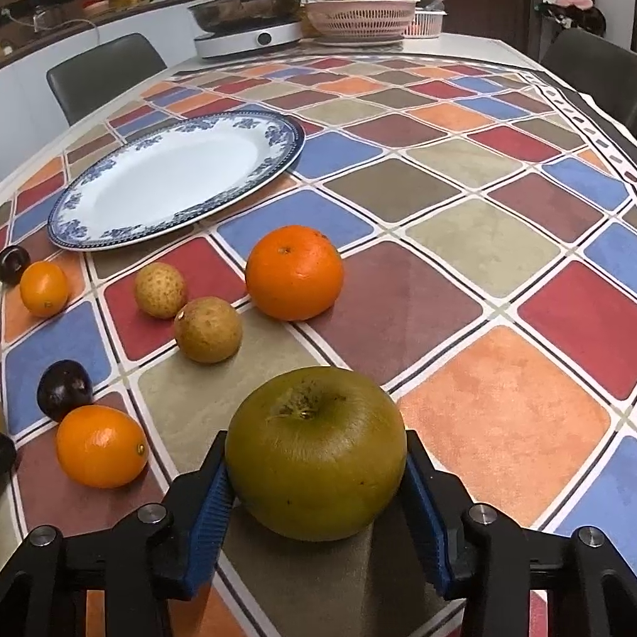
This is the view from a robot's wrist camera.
[request] If the dark fruit at (64, 389) slid sideways at a constant speed, which way, left or right, would get it out of the photo sooner?
a. left
b. right
[reply] a
[request] Shifting my gaze from the orange fruit at (294, 273) to the dark fruit at (64, 389) in this shot, do my eyes move right or left?
a. right
b. left
[reply] b
[request] If the photo is cropped starting at the upper edge, would the orange fruit at (294, 273) be removed before the dark fruit at (64, 389)?
a. no
b. yes
[reply] b
